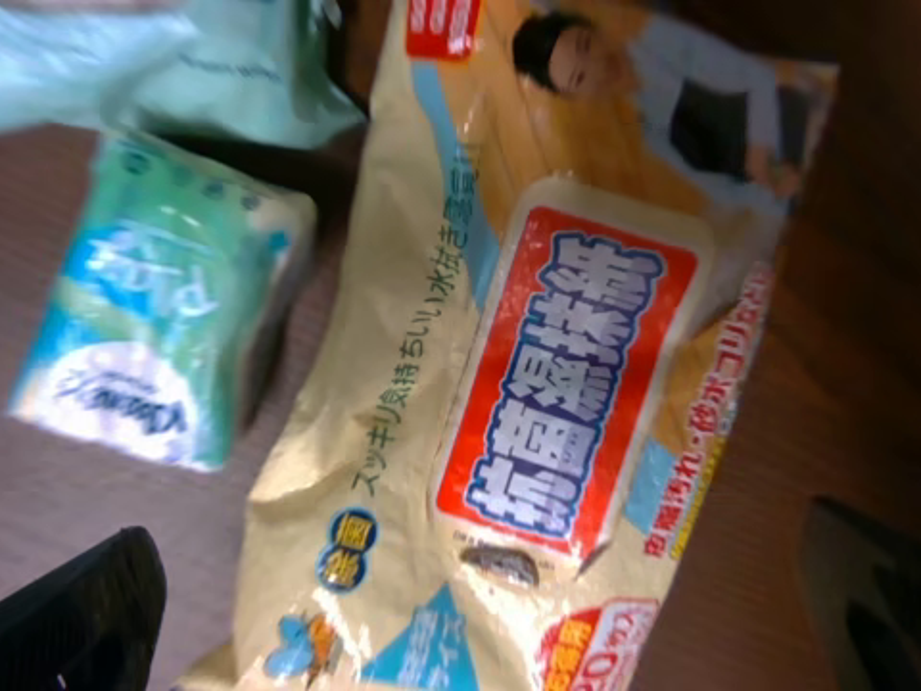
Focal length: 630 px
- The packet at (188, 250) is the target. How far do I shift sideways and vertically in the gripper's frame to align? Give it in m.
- 0.06 m left, 0.03 m up
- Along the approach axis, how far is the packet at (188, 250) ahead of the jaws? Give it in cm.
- 6 cm
